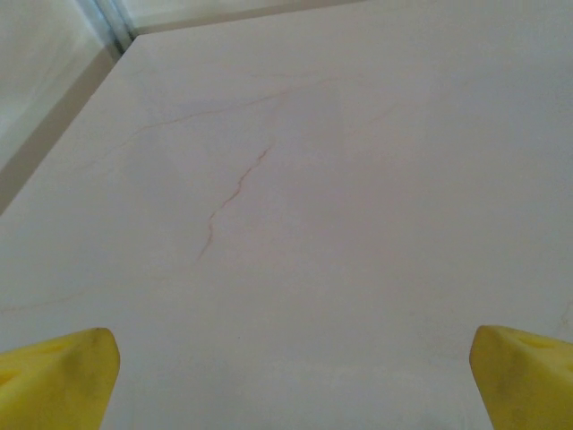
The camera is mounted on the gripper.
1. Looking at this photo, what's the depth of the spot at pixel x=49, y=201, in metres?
Roughly 0.282 metres from the viewpoint.
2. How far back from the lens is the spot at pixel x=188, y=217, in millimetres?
About 240 millimetres.
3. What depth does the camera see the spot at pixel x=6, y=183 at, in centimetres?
It's roughly 31.1 centimetres from the lens.
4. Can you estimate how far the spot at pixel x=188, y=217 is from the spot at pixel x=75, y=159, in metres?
They're about 0.148 metres apart.
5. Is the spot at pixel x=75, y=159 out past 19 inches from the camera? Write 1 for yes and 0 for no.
0
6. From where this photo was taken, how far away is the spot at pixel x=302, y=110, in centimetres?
28.5 centimetres.
